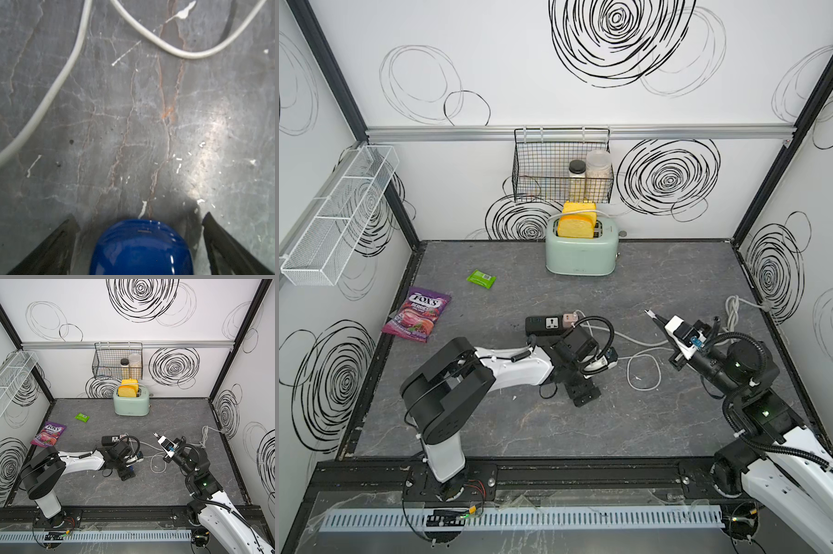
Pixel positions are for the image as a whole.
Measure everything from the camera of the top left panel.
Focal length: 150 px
What is the current distance between the fingertips and the shaver at pixel column 141, row 247?
Answer: 1.8 cm
